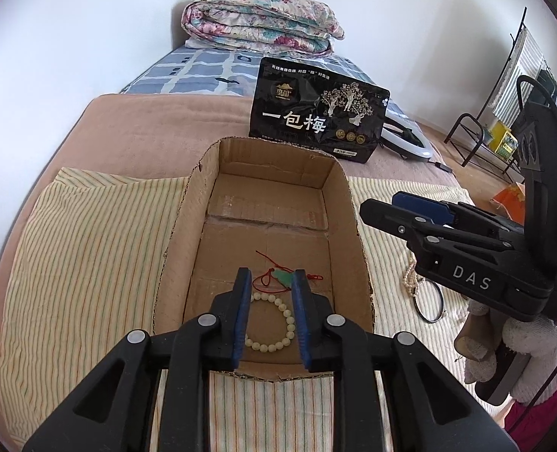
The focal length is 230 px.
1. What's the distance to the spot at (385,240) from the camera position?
321 mm
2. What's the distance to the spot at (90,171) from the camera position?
268 mm
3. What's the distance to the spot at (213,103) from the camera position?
446 mm
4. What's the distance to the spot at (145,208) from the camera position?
262 mm
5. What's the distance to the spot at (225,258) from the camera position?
251 mm
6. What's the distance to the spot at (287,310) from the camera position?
224 mm
